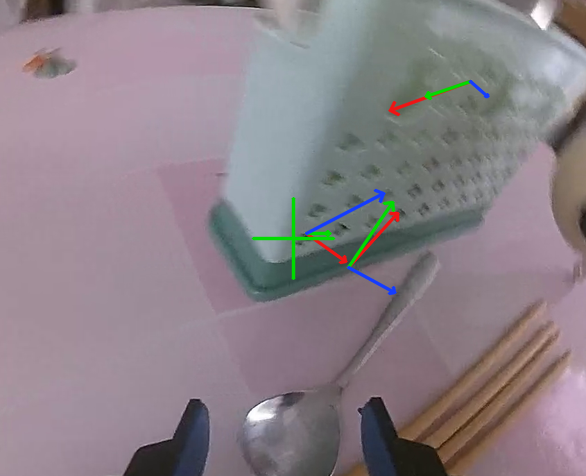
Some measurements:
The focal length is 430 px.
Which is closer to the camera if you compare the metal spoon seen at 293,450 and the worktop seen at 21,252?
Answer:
Of the two, the metal spoon seen at 293,450 and the worktop seen at 21,252, the one nearest the camera is the metal spoon.
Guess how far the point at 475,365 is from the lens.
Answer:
The photo places the point at 475,365 at a depth of 19.5 cm.
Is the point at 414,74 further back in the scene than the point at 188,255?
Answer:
no
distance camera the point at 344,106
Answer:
The camera sees the point at 344,106 at a depth of 11.8 cm.
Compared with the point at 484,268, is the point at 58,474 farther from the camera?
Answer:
no
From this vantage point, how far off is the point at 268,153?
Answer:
The point at 268,153 lies at roughly 15.0 cm from the camera.
